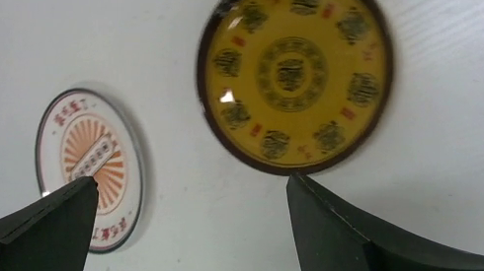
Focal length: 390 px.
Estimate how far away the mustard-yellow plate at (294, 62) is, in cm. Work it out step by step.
Actual size ~ 14.6 cm
Edges: (198, 67), (392, 67)
Apparent size = 392 - 198 = 194 px
Distance = focal length * actual size / apparent size = 390 * 14.6 / 194 = 29.4 cm
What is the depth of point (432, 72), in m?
0.236
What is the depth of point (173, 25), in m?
0.347
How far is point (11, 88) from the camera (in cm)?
51.4
